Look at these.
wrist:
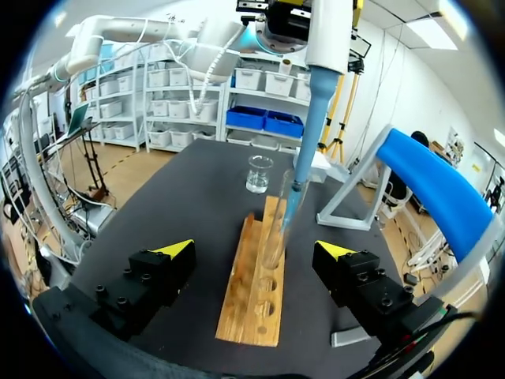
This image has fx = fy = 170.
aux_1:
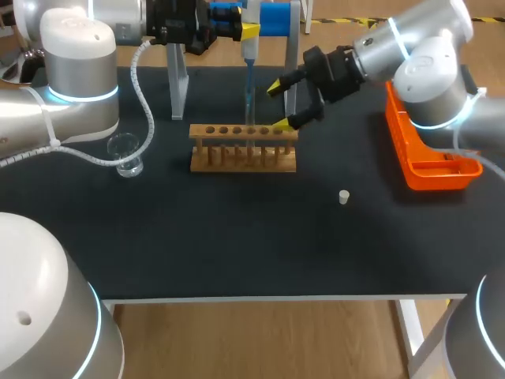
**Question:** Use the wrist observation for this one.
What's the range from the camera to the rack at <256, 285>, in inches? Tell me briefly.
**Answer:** The rack at <256, 285> sits about 6.4 inches away.

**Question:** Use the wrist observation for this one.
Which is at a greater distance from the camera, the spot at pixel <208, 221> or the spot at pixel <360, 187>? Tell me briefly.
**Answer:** The spot at pixel <360, 187> is deeper.

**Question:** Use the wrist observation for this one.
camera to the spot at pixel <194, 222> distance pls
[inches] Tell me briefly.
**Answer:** The depth is 12.9 inches.

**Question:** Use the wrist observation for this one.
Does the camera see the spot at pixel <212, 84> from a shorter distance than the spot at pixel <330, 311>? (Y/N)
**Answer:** N

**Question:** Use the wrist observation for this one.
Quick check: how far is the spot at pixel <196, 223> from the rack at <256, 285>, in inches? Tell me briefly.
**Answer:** Estimated: 8.2 inches.

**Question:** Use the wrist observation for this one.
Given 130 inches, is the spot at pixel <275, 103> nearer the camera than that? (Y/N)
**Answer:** Y

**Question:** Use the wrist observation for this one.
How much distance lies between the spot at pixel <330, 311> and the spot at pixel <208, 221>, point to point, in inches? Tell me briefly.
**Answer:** About 11.7 inches apart.

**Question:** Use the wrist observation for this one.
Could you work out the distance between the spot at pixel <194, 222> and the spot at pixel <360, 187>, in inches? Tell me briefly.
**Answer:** 101.5 inches or so.

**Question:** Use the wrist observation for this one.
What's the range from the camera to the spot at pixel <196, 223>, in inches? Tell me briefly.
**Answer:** Depth: 12.9 inches.

